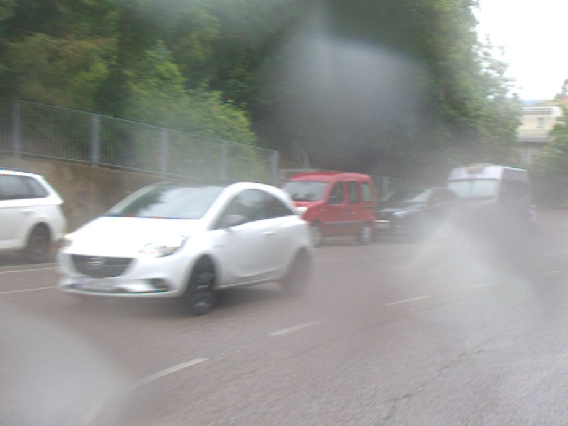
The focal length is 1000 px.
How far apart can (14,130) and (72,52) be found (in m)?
3.59

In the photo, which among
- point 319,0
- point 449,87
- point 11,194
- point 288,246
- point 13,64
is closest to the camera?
point 288,246

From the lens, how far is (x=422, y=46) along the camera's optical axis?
3654 cm

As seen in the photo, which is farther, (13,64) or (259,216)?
(13,64)

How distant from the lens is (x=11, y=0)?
18771mm

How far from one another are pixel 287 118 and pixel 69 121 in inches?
734

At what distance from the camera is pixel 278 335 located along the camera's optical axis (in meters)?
9.68

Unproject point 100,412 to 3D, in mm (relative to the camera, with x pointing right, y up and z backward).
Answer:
(-1185, -1224, -6456)

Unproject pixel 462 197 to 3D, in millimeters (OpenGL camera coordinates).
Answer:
(5410, 461, -30477)

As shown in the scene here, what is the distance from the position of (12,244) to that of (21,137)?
7.47 meters

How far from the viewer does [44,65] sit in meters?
20.1

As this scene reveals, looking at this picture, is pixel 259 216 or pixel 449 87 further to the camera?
pixel 449 87

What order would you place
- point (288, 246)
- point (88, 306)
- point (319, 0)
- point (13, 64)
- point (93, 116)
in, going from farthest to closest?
point (319, 0) → point (93, 116) → point (13, 64) → point (288, 246) → point (88, 306)

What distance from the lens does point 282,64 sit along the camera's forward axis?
35.0 m

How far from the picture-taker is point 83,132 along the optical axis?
24138 mm

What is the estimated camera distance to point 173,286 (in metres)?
11.1

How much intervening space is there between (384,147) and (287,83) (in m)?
4.43

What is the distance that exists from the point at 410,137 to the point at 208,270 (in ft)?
87.5

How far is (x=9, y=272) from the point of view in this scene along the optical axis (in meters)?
14.5

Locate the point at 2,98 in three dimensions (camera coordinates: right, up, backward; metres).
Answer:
(-6.07, 2.35, -21.37)

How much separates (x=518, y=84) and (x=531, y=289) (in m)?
33.1

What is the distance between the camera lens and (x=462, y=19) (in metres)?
37.5

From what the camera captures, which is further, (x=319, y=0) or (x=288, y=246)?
(x=319, y=0)
